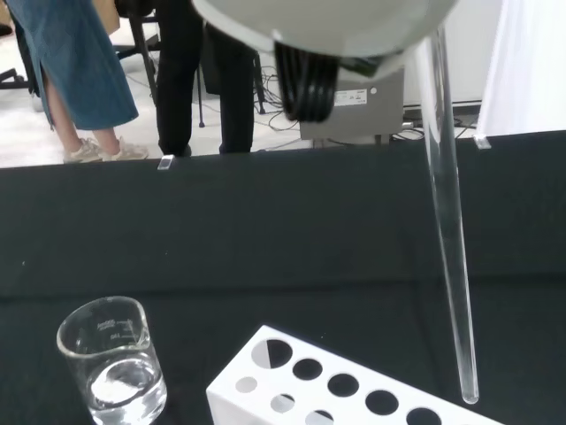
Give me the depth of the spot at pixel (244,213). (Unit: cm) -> 73.4 centimetres
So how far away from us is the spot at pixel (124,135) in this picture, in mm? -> 2795 millimetres
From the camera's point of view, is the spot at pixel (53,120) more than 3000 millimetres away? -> nope
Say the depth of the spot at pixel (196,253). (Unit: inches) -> 26.2 inches
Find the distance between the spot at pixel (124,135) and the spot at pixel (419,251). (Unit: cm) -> 241.7 centimetres
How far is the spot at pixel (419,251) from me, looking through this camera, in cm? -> 63.5 centimetres
